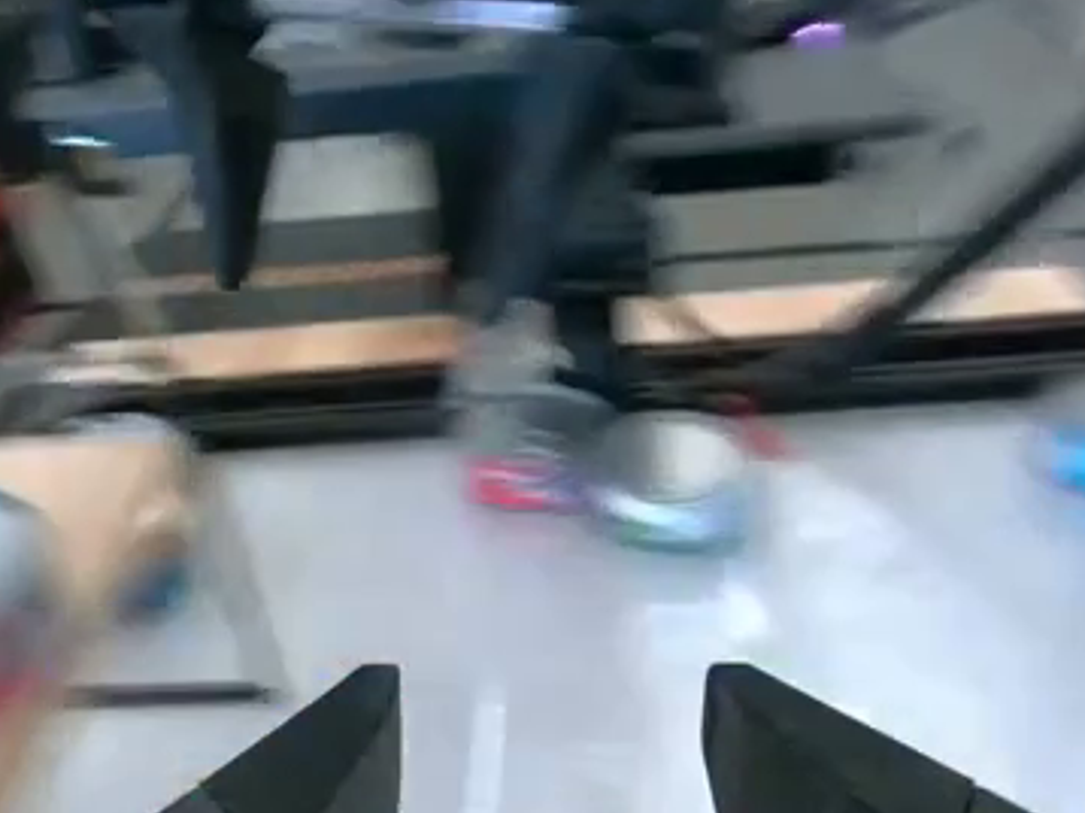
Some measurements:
Across, is the silver tin seen at (671, 465) bigger than 140 millimetres? Return a boolean.
False

For this image, determine the depth of the silver tin seen at (671, 465). (Unit: millimeters) No need to be exact. Leave out the unit.
529

